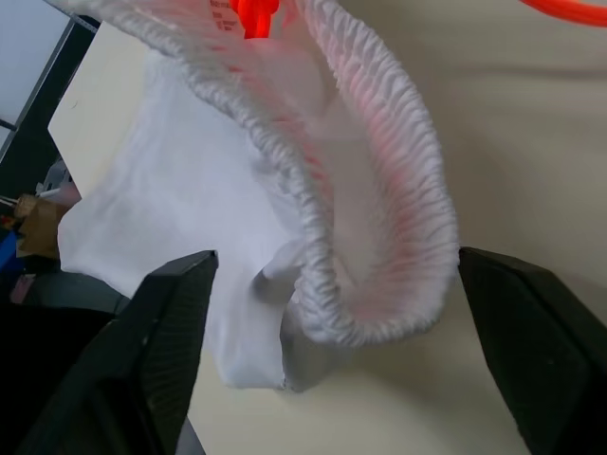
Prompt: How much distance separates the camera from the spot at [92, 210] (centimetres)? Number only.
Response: 26.6

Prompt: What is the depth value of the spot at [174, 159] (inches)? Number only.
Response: 9.2

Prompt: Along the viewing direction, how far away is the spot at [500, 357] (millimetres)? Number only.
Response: 76

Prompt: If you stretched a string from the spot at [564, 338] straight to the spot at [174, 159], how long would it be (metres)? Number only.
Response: 0.221

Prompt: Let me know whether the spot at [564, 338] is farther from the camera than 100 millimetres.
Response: No

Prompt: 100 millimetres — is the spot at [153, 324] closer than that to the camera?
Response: Yes

